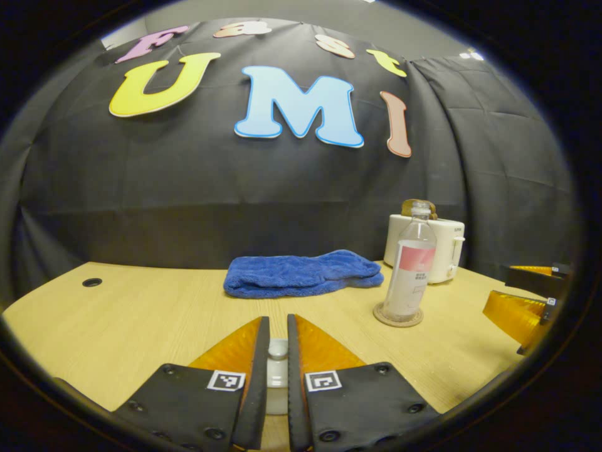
Query: How far is pixel <214, 298> from where the picture was taken?
a: 69 millimetres
b: 150 millimetres
c: 325 millimetres
d: 32 millimetres
Result: c: 325 millimetres
Query: distance pixel <189, 152> and pixel <337, 300>
a: 159 millimetres
b: 515 millimetres
c: 286 millimetres
Result: b: 515 millimetres
Query: 130 millimetres — is pixel <218, 369> closer than that to the camera?
a: Yes
b: No
Result: a: Yes
Query: Let me know the depth of pixel <189, 152>.
a: 206 millimetres
b: 844 millimetres
c: 417 millimetres
Result: c: 417 millimetres
